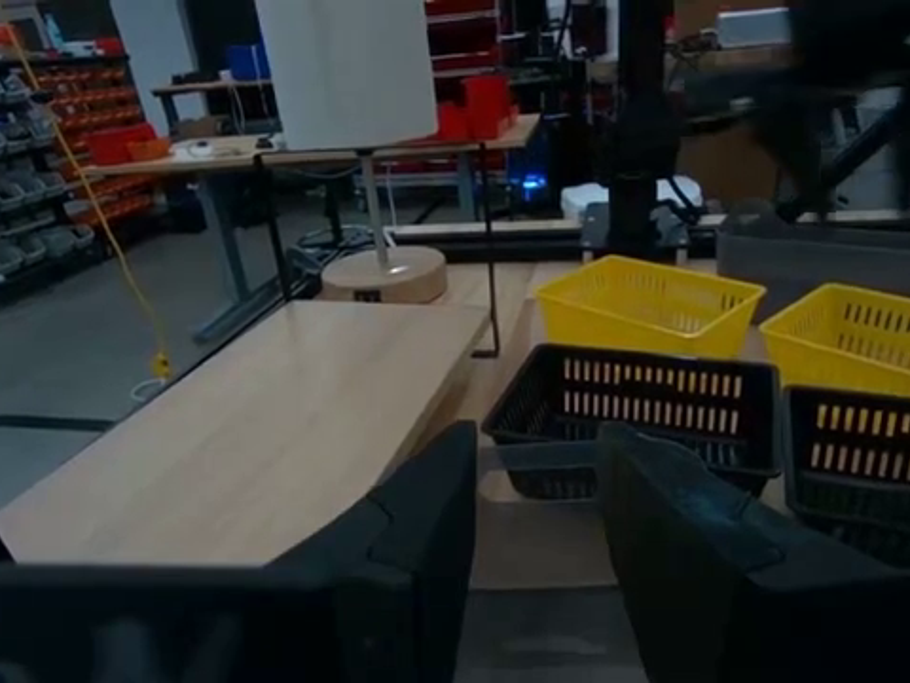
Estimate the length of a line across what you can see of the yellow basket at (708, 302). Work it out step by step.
True size ≈ 16.7 cm
Edge pixels: (537, 296), (752, 314)
Apparent size = √((752 - 537)² + (314 - 296)²) = 216 px
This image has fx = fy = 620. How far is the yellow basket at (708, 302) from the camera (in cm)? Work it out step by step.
Distance = focal length · true size / apparent size = 620 · 16.7 / 216 = 47.9 cm
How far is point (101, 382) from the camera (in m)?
2.437
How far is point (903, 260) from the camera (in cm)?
48.2
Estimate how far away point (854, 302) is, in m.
0.478
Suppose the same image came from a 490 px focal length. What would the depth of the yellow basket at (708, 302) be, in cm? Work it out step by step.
Distance = focal length · true size / apparent size = 490 · 16.7 / 216 = 37.9 cm
